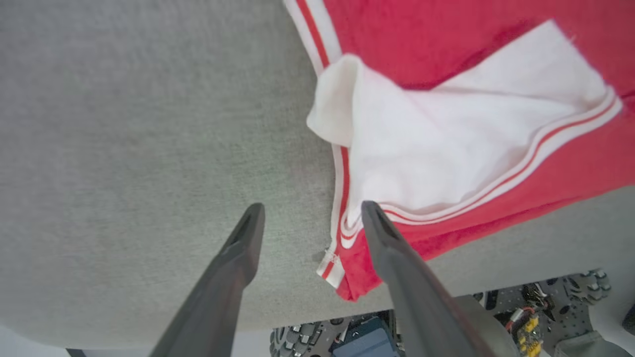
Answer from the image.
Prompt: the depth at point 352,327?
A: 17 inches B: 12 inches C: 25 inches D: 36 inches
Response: A

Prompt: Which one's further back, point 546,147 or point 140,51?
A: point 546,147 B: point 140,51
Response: A

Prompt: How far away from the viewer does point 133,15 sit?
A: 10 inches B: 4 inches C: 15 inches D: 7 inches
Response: B

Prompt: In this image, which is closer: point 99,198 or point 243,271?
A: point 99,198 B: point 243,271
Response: B

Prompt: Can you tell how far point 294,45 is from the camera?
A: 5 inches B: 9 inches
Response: A

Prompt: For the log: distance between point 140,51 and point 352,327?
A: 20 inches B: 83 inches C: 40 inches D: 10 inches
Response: A

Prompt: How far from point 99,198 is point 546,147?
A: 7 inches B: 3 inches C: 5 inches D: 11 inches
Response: D

